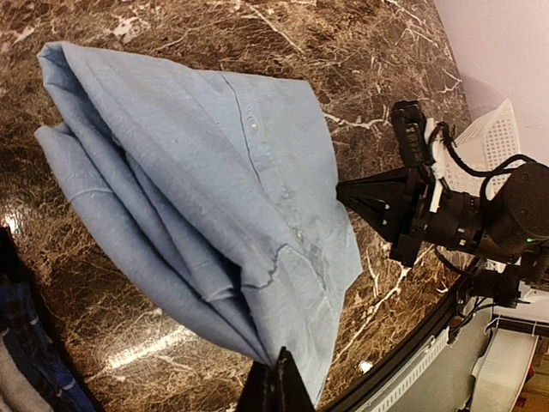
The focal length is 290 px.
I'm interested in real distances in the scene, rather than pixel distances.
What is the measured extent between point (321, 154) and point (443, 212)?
13.8 centimetres

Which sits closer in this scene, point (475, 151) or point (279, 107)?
point (279, 107)

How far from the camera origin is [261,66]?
27.2cm

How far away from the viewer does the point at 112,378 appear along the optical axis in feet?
0.64

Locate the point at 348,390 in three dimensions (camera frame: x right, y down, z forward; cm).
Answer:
(11.2, 25.1, 33.8)

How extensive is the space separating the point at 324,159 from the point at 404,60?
279 mm

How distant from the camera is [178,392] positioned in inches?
8.84

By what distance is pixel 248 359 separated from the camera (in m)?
0.26

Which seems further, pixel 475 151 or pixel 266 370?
pixel 475 151

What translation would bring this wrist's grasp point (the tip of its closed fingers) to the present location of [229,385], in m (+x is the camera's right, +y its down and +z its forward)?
(-0.039, 0.121, 0.158)

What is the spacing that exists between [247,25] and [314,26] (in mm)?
97

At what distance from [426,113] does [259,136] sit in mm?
353

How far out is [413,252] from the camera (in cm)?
24.9

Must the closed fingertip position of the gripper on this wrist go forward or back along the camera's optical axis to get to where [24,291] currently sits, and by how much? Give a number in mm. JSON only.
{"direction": "forward", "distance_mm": 43}

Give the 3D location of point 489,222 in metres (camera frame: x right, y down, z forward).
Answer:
(0.191, 0.013, 0.202)

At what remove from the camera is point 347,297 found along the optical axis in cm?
33.1

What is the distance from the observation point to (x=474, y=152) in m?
0.37

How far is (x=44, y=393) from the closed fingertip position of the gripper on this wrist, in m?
0.15

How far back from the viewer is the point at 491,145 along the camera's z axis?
0.57m

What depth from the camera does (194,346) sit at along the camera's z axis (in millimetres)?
235

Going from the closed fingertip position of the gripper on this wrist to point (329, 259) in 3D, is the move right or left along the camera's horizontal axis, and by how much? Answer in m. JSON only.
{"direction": "right", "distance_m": 0.062}

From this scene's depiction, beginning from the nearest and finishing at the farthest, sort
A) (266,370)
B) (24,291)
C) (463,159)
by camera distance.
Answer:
(266,370) < (24,291) < (463,159)

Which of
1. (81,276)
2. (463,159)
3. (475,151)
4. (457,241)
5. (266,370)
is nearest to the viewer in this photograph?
(266,370)

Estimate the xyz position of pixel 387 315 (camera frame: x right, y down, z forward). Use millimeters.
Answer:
(170, 153, 374)

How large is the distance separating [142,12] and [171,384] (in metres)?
0.34

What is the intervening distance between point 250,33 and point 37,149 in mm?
226
